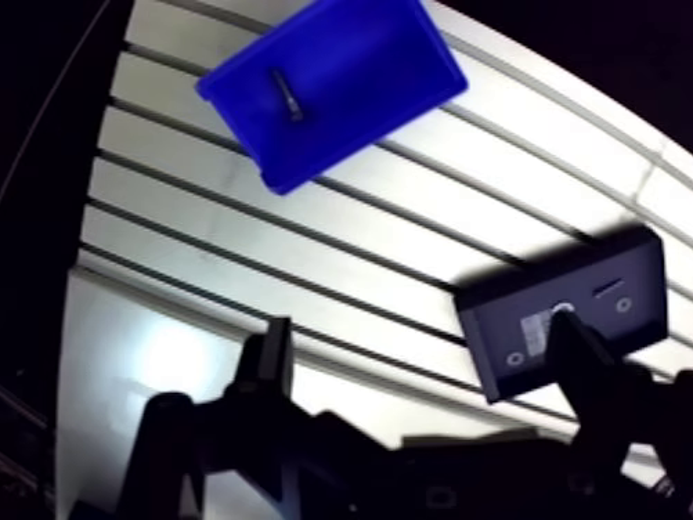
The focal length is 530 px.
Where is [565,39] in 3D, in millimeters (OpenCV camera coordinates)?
(575, -577, 1221)

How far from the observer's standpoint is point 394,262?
0.484m

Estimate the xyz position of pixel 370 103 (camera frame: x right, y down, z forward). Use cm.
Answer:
(1.8, -11.7, 38.4)

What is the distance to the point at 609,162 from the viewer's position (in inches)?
16.72

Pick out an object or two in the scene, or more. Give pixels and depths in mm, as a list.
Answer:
- blue bin (368,64): 392 mm

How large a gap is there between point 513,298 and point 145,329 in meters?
0.361

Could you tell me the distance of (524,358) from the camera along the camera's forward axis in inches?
20.39

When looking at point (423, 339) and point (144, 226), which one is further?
point (423, 339)

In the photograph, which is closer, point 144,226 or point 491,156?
point 491,156

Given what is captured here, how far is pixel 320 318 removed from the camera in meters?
0.507

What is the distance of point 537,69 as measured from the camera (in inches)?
15.39

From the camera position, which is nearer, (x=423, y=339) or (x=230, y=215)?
(x=230, y=215)

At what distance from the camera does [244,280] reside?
1.606ft

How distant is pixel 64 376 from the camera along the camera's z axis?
539 mm

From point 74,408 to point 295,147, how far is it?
0.425 m

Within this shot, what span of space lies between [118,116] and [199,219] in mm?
118

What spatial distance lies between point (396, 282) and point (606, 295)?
0.699 ft

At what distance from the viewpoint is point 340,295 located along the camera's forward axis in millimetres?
502
